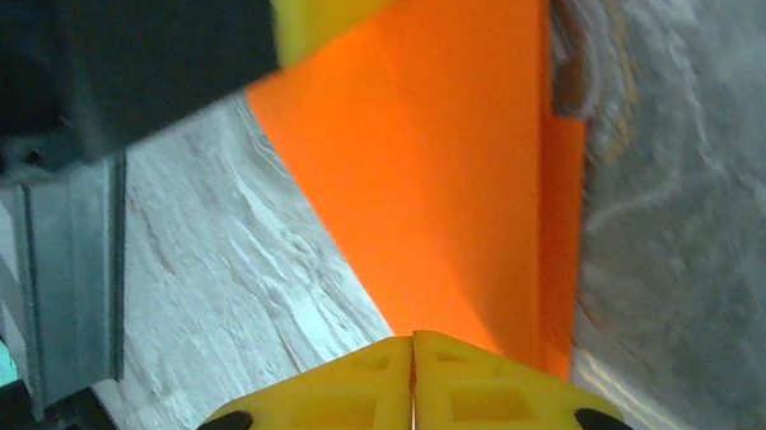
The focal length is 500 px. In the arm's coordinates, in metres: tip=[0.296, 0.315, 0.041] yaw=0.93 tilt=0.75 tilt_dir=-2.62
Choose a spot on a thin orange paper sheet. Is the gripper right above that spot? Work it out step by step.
Thin orange paper sheet: at (423, 143)
Where the gripper would land: (479, 315)
Offset right in the picture: about -0.014 m
Offset up in the picture: about 0.038 m
Picture right, in the arm's axes = (cos(yaw), sin(yaw)) = (cos(0.93), sin(0.93)) = (0.598, 0.802)
Picture up, in the arm's axes = (-sin(yaw), cos(yaw)) = (-0.802, 0.598)
Move = offset right * picture right + offset up * picture up = -0.014 * (0.598, 0.802) + 0.038 * (-0.802, 0.598) = (-0.039, 0.011) m
Goal = tip + move = (0.296, 0.315) + (-0.039, 0.011) = (0.257, 0.326) m
Distance to move = sqrt((-0.039)^2 + 0.011^2) = 0.041 m
Lined up (within 0.02 m)? 0.041 >= 0.02, so no
